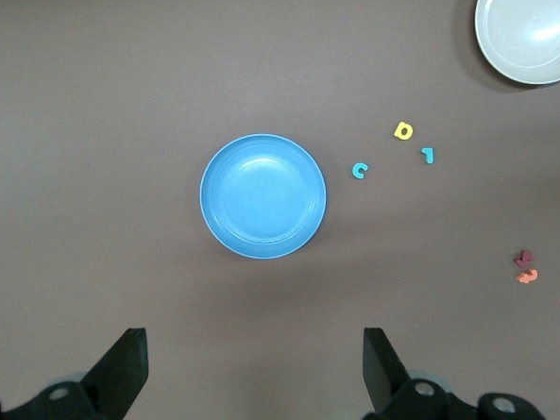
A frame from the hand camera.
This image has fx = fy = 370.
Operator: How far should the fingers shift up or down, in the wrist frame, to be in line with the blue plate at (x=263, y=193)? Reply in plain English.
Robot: From the hand camera's perspective, the blue plate at (x=263, y=193) is offset from the gripper centerline by 1.2 inches up.
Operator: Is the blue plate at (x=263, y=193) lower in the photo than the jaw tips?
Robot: No.
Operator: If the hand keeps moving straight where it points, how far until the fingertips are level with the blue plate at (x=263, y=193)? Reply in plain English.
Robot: The gripper's remaining advance to be level with the blue plate at (x=263, y=193) is 16.9 inches.
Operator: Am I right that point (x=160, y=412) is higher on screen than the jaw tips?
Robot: No.
